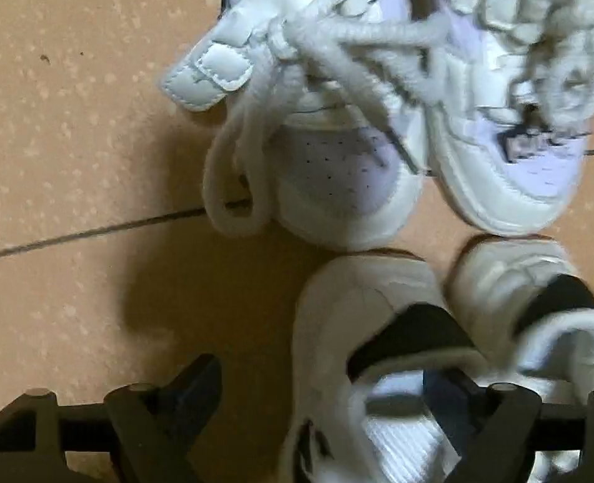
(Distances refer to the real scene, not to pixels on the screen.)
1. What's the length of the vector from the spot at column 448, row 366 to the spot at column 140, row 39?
Estimated: 176 mm.
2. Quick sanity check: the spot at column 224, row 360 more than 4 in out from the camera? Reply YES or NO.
YES
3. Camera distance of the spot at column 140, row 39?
Maybe 183 mm.
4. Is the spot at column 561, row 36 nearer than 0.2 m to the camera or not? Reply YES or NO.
YES
